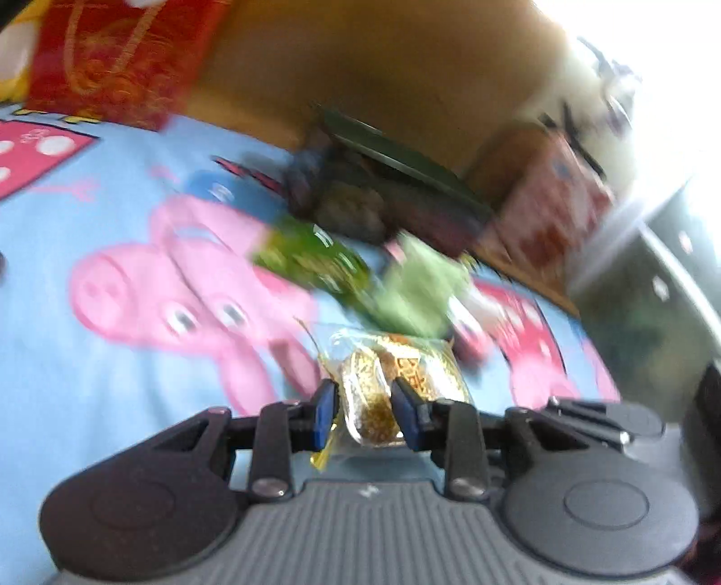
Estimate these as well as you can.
* **the spot at (180, 212) to the spot at (546, 436) depth separation:** 5.6 inches
* **farther from camera (the spot at (246, 325) vs the spot at (481, 131)):** the spot at (481, 131)
* **further back: the spot at (305, 155) or the spot at (203, 550):** the spot at (305, 155)
* **range the spot at (546, 436) to the spot at (180, 212):** 10.5 inches
